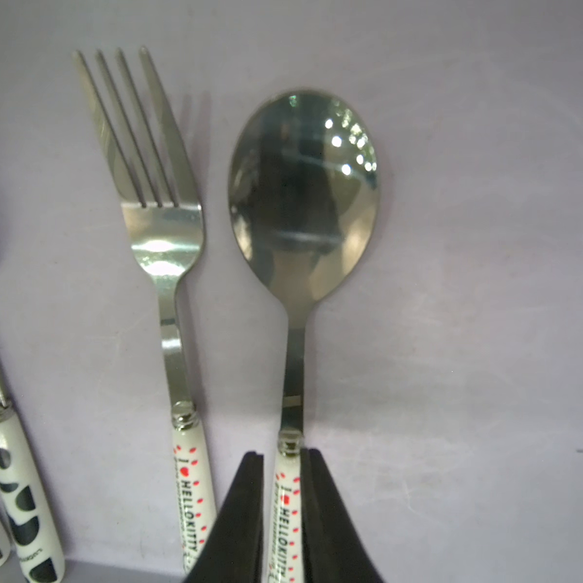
Question: To help someone find the spoon at [303, 191], should I tell them to look left of the fork at [161, 227] in the image?
Answer: No.

Question: Suppose a toss meant for the spoon at [303, 191] hit the fork at [161, 227] instead. Did it go wide to the left or right of the target, as seen by the camera?
Answer: Left.

